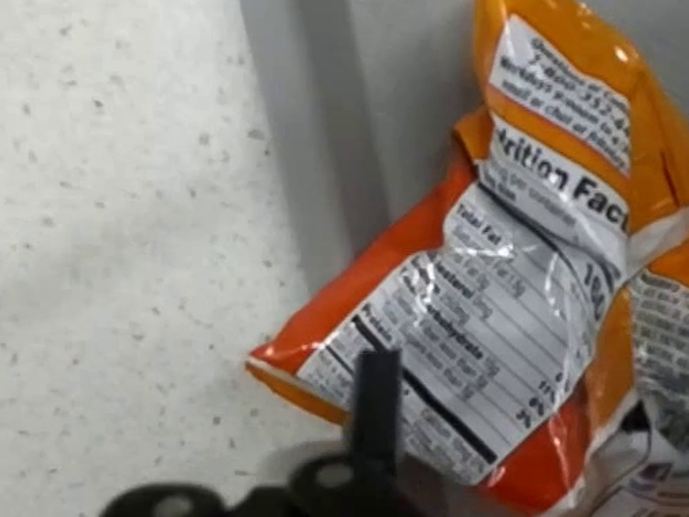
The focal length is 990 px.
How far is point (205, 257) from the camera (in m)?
0.24
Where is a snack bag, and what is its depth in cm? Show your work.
Pixel: (597, 291)
Edge pixels: (477, 484), (685, 119)
Span in the image = sqrt((685 - 477)^2 + (484 - 119)^2) = 420 px
Real span: about 7.9 cm
Depth = focal length * real span / span in the image = 990 * 7.9 / 420 = 18.6 cm
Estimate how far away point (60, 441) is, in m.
0.26
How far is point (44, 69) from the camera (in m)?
0.23
